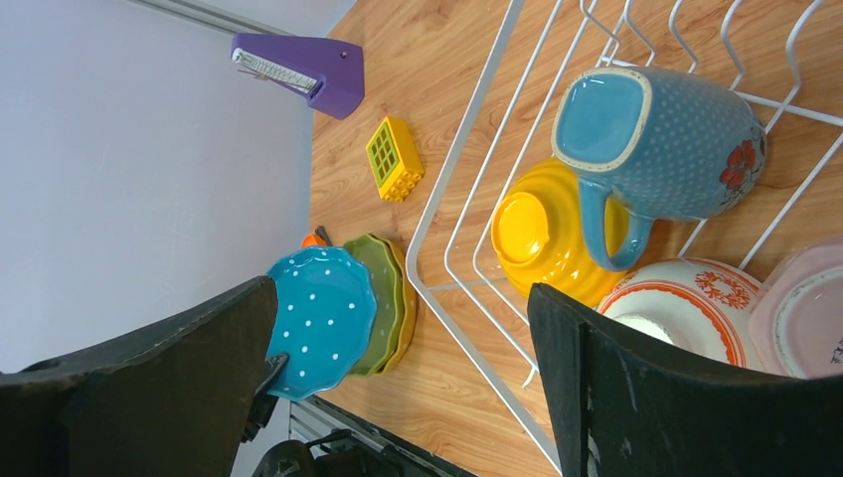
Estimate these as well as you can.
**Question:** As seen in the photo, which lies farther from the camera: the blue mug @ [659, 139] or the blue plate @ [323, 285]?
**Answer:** The blue plate is the more distant one.

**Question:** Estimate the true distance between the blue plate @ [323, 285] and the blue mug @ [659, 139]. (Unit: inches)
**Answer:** Best guess: 17in.

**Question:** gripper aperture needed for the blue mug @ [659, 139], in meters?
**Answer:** I'd say 0.09m.

